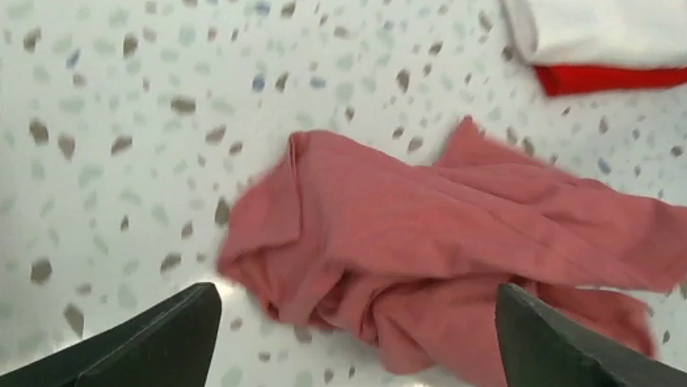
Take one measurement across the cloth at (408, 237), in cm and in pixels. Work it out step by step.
Actual size ≈ 36.9 cm
Opposite edges: (255, 184), (645, 320)
Size in pixels = sqrt((645 - 255)^2 + (320 - 184)^2) = 413 px
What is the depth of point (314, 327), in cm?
44.1
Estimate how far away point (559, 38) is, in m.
0.55
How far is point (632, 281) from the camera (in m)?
0.40
